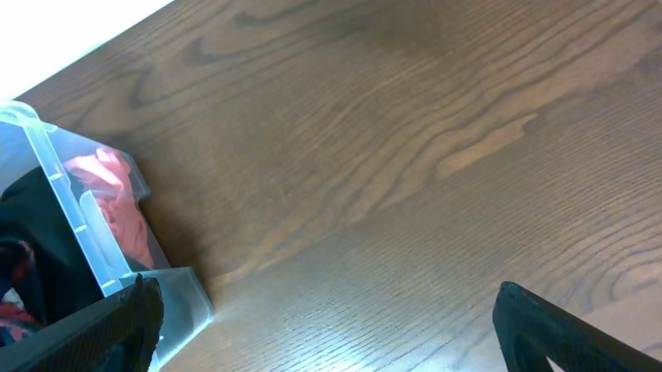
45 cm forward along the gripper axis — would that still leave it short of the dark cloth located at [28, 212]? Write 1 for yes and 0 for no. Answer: 0
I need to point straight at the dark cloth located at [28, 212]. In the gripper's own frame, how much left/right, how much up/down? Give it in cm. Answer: It's 28.9 cm to the left and 8.6 cm down in the gripper's frame.
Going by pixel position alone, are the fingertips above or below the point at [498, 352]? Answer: In the picture, the fingertips are above the point at [498, 352].
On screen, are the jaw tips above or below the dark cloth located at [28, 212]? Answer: In the picture, the jaw tips are below the dark cloth located at [28, 212].
